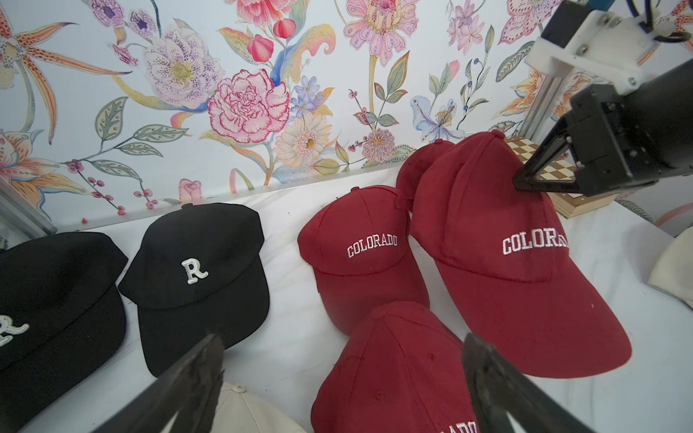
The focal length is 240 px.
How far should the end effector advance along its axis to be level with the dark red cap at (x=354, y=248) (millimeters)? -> The dark red cap at (x=354, y=248) is 225 millimeters ahead.
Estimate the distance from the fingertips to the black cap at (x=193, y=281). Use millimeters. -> I'd put it at 306 millimeters.
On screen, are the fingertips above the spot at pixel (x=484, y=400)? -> Yes.
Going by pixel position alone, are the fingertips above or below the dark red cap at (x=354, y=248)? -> The fingertips appear below the dark red cap at (x=354, y=248) in the picture.
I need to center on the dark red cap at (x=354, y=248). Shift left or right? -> right
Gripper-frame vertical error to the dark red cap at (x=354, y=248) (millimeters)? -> For the arm to point straight at the dark red cap at (x=354, y=248), its up/down shift in the end effector's frame is 114 millimeters down.
